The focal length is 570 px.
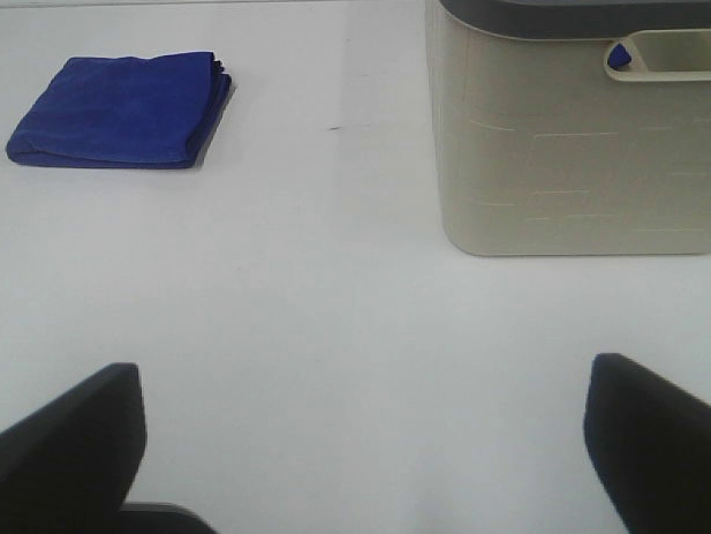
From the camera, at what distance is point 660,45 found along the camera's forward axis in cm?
48.6

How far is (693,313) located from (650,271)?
0.134ft

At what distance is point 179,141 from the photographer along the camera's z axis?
1.682ft

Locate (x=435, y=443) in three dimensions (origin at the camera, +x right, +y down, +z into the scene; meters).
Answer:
(0.049, 0.109, 0.362)

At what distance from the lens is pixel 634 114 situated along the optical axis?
1.047ft

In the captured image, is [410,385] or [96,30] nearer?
[410,385]

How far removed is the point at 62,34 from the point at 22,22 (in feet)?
0.231

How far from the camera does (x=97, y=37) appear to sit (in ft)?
2.240

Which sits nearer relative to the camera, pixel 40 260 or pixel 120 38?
pixel 40 260

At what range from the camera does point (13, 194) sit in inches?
20.65

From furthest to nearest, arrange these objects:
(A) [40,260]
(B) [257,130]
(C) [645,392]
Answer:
(B) [257,130], (A) [40,260], (C) [645,392]

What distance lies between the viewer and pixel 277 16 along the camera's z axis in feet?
2.260

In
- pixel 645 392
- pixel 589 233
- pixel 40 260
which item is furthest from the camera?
pixel 40 260

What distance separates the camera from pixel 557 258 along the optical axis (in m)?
0.443

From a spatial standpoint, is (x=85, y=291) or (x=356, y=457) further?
(x=85, y=291)

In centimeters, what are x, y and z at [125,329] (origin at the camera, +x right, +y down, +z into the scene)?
(-16.9, 4.5, 42.8)

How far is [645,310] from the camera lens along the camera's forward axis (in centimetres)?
41.0

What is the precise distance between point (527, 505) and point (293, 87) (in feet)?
1.473

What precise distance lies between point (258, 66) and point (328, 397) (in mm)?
400

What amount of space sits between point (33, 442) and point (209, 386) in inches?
12.52

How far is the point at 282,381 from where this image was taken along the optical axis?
1.294 feet

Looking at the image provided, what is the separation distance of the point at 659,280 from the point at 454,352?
0.164 metres

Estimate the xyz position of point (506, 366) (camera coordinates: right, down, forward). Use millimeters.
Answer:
(102, 67, 391)
